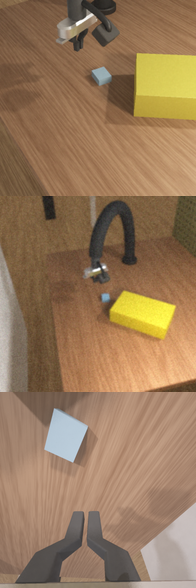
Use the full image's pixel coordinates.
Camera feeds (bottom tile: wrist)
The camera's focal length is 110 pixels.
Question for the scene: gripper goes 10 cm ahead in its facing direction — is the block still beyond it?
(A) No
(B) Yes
(A)

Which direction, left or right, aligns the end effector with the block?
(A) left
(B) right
(A)

